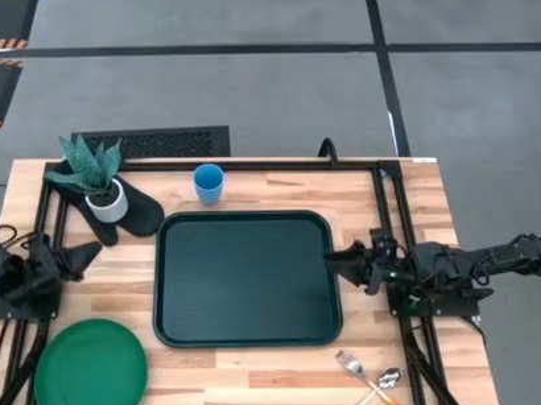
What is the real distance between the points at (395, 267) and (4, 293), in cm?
76.9
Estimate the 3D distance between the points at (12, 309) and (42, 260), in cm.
16.5
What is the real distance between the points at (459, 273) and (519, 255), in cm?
13.6
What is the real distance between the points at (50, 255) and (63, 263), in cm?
4.8
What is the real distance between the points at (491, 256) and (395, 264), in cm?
20.6
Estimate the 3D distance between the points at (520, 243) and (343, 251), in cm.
35.8
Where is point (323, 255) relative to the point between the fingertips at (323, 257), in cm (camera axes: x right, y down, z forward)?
0.6, -0.4, 2.5
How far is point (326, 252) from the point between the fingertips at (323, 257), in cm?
2.7
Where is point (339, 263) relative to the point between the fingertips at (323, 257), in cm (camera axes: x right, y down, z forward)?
2.2, 0.8, -3.9
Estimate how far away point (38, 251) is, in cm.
76.4
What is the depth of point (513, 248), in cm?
86.2
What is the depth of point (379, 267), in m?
0.780
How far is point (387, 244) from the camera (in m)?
0.814
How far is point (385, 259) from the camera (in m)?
0.836
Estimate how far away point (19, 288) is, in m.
0.814
